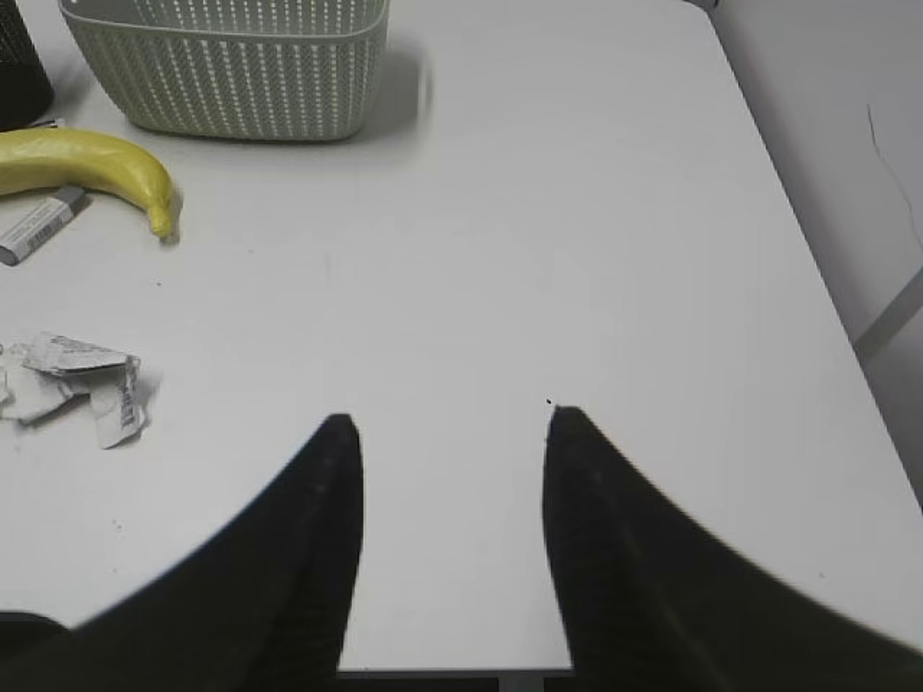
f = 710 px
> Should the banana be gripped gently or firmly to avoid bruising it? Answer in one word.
Gently
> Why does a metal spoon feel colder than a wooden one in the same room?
Metal conducts heat away from your hand faster than wood does.
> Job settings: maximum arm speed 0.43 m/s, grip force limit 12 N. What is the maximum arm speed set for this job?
0.43 m/s
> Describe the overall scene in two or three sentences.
A pale tabletop is seen from above, with two dark gripper fingers reaching in from the bottom edge. A banana, a small rectangular item and a crumpled scrap lie on the left, and a basket stands at the top. Most of the middle and right of the table is empty.
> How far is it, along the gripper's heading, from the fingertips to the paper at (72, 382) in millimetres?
230
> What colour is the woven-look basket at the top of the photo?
Grey
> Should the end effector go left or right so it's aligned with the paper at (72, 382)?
left
